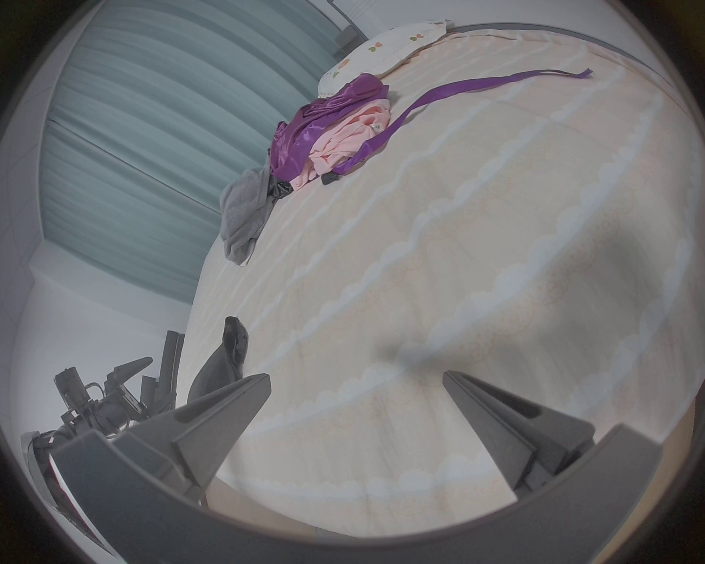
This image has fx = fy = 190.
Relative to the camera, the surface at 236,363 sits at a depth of 11 in.
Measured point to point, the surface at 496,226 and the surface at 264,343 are 11 in apart.
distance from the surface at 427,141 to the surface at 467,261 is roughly 6 in
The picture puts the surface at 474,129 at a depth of 6 in.
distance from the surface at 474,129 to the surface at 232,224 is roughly 19 in
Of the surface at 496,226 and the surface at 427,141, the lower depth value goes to the surface at 496,226.
